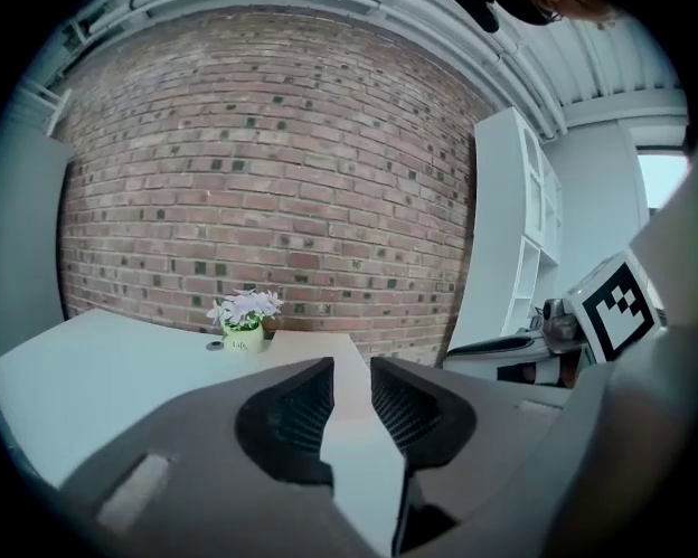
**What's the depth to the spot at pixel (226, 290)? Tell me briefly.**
Maybe 490 millimeters.

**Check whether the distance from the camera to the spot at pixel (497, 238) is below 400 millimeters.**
no

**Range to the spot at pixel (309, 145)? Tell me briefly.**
It's 480 millimeters away.

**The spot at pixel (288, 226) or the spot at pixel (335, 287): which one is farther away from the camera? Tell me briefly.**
The spot at pixel (335, 287) is farther.

